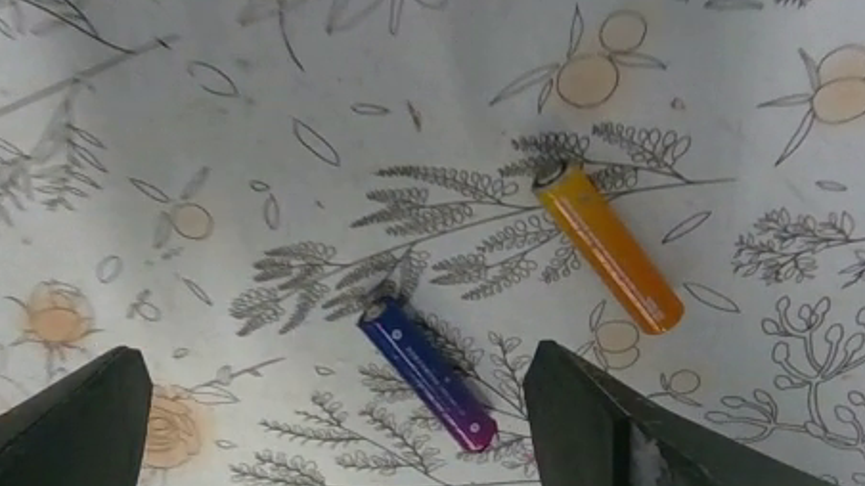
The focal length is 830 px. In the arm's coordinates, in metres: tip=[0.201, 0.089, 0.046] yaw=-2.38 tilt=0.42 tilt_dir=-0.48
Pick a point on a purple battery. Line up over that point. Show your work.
Purple battery: at (385, 326)
Going straight down, the gripper lands at: (364, 259)
Gap right in the image: about 0.005 m
Gap up in the image: about -0.013 m
Image right, in the arm's axes = (cos(yaw), sin(yaw)) = (cos(-2.38), sin(-2.38)) = (-0.724, -0.690)
Image up, in the arm's axes = (-sin(yaw), cos(yaw)) = (0.690, -0.724)
Move = gap right * image right + gap up * image up = 0.005 * (-0.724, -0.690) + (-0.013) * (0.690, -0.724) = (-0.013, 0.006) m
New position = tip + move = (0.201, 0.089) + (-0.013, 0.006) = (0.188, 0.095) m
Distance to move = sqrt((-0.013)^2 + 0.006^2) = 0.014 m
Lined up already (within 0.02 m)? 0.014 < 0.02, so yes
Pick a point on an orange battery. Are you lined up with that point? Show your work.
Orange battery: at (578, 205)
Going straight down, the gripper lands at: (364, 259)
Gap right in the image: about 0.043 m
Gap up in the image: about 0.019 m
Image right, in the arm's axes = (cos(yaw), sin(yaw)) = (cos(-2.38), sin(-2.38)) = (-0.724, -0.690)
Image up, in the arm's axes = (-sin(yaw), cos(yaw)) = (0.690, -0.724)
Move = gap right * image right + gap up * image up = 0.043 * (-0.724, -0.690) + 0.019 * (0.690, -0.724) = (-0.018, -0.043) m
New position = tip + move = (0.201, 0.089) + (-0.018, -0.043) = (0.183, 0.046) m
Distance to move = sqrt((-0.018)^2 + (-0.043)^2) = 0.047 m
Lined up (within 0.02 m)? 0.047 >= 0.02, so no
